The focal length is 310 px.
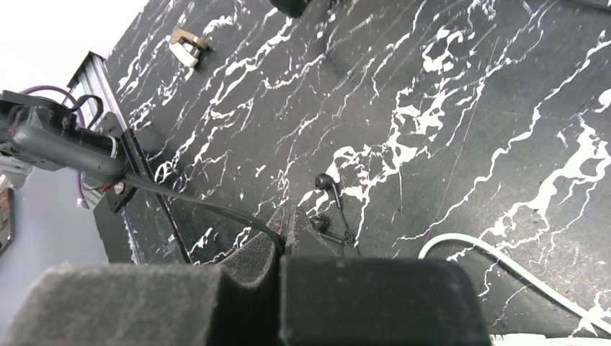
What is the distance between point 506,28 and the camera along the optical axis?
24.4cm

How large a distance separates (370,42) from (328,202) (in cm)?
16.3

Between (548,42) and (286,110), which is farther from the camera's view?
(286,110)

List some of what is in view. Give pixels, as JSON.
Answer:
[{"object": "thin black cord", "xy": [225, 211]}]

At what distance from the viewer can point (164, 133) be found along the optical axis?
0.449 m

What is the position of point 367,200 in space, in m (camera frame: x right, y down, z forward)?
(0.052, 0.021, 0.265)

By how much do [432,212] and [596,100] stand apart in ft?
0.414

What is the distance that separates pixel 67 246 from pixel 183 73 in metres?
0.346

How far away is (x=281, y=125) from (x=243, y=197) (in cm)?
8.8

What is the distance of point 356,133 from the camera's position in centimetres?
28.8

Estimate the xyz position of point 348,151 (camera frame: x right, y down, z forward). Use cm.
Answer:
(3.9, -2.3, 28.7)

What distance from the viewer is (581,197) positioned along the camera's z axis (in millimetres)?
193

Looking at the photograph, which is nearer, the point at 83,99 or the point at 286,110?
the point at 286,110

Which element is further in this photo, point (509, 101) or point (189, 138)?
point (189, 138)

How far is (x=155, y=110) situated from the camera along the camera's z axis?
480mm

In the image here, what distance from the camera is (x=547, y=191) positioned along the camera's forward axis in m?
0.203

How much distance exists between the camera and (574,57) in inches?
8.47

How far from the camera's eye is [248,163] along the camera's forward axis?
0.347 metres
